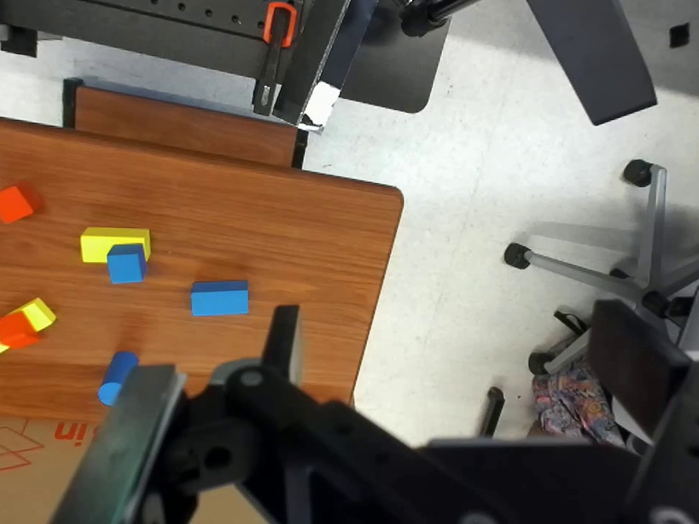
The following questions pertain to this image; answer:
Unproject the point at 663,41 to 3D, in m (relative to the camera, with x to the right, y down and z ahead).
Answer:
(0.767, -0.540, 1.293)

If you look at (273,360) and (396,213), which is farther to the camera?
(396,213)

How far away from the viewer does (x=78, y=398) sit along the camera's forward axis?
62.5 centimetres

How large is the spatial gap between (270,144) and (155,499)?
1.13 meters

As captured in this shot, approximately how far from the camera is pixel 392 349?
156.1 centimetres

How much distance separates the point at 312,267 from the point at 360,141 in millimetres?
766

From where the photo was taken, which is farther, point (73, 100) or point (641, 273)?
point (641, 273)

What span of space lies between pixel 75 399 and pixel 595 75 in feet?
2.06

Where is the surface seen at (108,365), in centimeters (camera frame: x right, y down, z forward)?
(-27.4, 11.8, 61.3)

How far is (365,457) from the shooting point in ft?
0.28

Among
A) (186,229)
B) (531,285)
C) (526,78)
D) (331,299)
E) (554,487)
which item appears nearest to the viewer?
(554,487)

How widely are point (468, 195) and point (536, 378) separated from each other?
0.63 metres

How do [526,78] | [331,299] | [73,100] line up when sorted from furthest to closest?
1. [526,78]
2. [73,100]
3. [331,299]

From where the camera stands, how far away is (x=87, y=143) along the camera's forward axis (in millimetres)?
515

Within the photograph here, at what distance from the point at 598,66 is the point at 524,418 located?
1.54 meters

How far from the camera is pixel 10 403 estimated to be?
0.61 m

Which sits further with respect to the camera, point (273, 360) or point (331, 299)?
point (331, 299)

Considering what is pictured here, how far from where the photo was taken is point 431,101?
4.211 feet

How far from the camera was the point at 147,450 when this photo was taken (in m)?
0.09

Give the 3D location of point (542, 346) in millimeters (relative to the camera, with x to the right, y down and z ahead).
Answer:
(589, 257, 1618)

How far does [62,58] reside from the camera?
3.774 feet

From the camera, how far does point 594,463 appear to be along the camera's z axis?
0.297ft

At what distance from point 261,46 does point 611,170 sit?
3.863 feet
